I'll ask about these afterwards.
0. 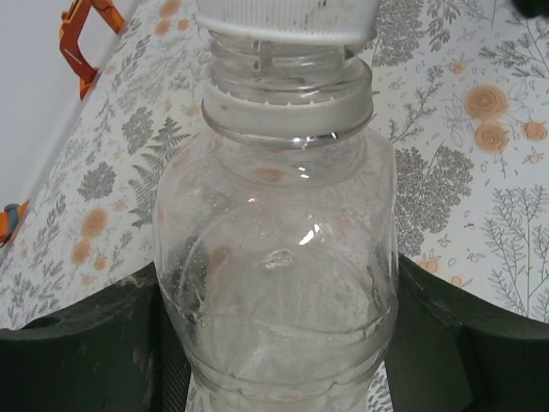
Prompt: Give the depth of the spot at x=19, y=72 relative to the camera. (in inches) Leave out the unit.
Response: 22.8

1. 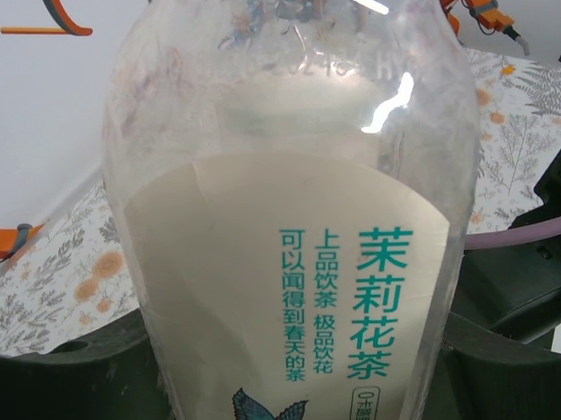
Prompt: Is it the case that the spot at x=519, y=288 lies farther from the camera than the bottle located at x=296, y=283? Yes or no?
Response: yes

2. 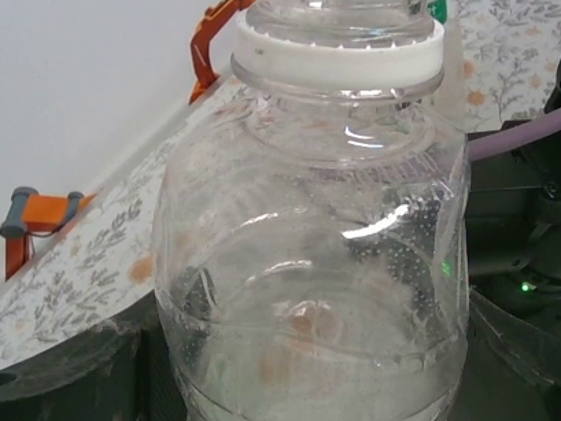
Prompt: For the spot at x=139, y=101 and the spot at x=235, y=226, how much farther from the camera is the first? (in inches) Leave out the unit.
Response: 24.2

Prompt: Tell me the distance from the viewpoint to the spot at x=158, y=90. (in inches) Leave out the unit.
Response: 28.6

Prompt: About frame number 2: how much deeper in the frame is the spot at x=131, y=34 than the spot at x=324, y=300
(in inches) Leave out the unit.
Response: 22.5

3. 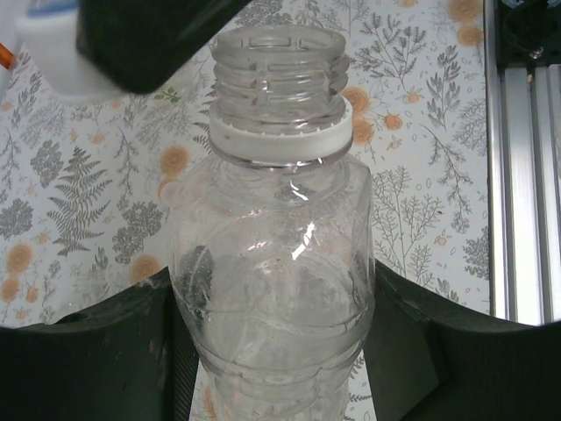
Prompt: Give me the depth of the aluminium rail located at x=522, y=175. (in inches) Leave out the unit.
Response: 14.0

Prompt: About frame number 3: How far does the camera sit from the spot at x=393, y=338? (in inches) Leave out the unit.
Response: 3.7

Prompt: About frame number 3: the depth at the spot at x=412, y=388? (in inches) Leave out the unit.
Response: 3.2

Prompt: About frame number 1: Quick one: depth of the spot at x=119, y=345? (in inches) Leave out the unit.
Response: 3.0

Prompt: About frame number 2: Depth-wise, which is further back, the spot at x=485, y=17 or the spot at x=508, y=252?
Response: spot at x=485, y=17

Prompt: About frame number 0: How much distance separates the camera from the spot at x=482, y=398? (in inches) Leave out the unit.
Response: 2.6

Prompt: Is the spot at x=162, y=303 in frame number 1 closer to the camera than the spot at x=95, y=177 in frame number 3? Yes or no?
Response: yes

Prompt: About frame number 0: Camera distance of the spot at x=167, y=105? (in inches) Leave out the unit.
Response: 22.2

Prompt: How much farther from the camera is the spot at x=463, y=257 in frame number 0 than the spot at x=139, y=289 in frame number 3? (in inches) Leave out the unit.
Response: 10.8

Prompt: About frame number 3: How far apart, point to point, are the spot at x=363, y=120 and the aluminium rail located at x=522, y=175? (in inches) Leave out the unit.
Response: 7.0

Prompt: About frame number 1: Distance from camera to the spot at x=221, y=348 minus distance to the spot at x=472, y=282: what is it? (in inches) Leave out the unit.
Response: -5.1

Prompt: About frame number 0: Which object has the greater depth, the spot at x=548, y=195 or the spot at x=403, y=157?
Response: spot at x=403, y=157

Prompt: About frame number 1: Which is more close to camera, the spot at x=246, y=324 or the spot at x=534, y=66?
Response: spot at x=246, y=324

